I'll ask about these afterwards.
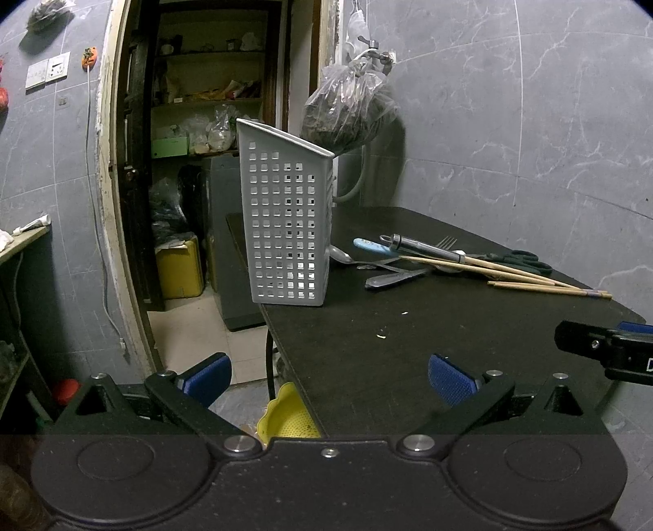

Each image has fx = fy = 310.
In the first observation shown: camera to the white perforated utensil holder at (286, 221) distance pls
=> 258 millimetres.
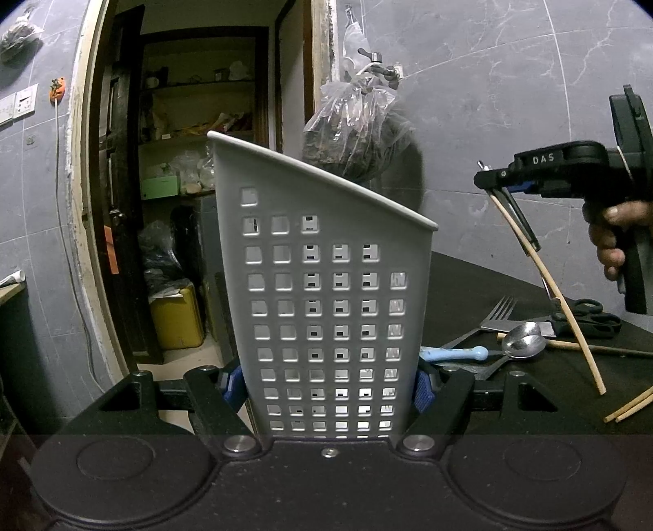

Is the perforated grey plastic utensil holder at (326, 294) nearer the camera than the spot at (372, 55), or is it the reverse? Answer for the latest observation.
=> The perforated grey plastic utensil holder at (326, 294).
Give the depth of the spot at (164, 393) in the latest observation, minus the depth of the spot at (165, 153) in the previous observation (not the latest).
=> -1547 millimetres.
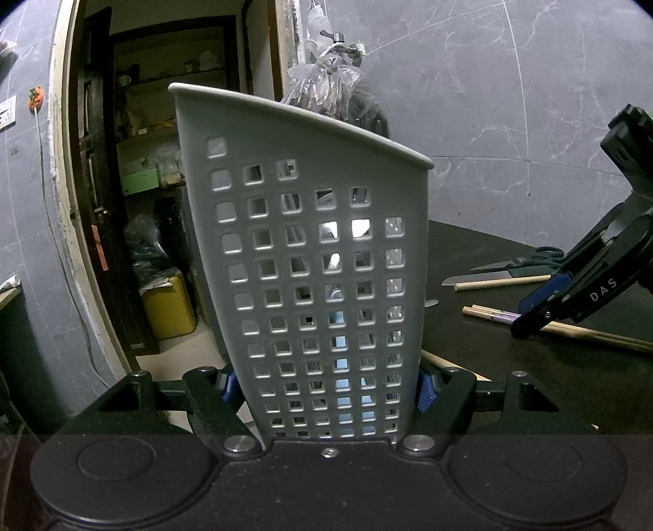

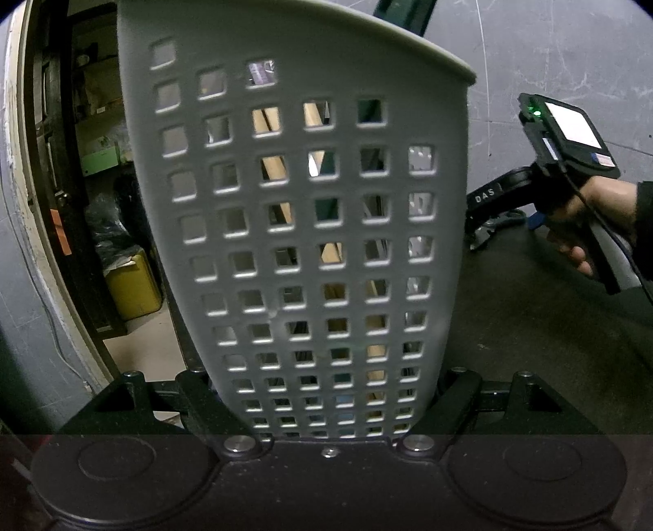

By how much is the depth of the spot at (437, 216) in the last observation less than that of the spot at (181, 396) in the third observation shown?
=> 25 millimetres.
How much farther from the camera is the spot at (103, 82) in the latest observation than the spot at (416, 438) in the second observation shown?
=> 1167 millimetres.
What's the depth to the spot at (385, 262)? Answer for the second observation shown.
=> 95 millimetres.
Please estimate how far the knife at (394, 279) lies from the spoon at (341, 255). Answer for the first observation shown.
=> 79 millimetres.
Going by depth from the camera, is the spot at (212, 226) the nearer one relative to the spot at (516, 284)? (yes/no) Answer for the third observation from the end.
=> No.
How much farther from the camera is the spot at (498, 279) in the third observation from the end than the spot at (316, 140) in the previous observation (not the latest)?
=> 415 millimetres.
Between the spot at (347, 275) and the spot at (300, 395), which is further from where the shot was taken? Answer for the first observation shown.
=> The spot at (347, 275).
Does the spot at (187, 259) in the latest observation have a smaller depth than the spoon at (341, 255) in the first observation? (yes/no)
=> Yes.
